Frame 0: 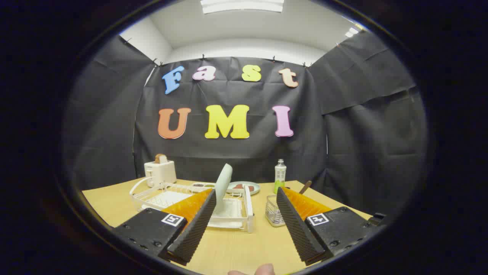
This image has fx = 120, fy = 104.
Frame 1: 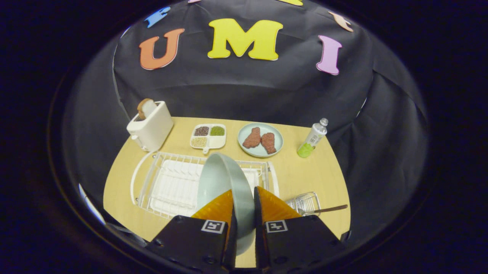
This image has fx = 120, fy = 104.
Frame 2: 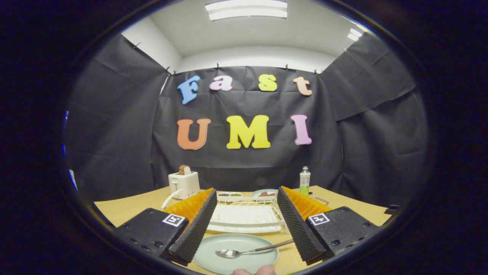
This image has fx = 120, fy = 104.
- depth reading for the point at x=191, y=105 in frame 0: 37.0in
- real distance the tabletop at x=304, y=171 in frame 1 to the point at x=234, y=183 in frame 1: 17.0in
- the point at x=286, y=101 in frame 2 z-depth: 42.4in
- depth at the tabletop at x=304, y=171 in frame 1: 17.9in
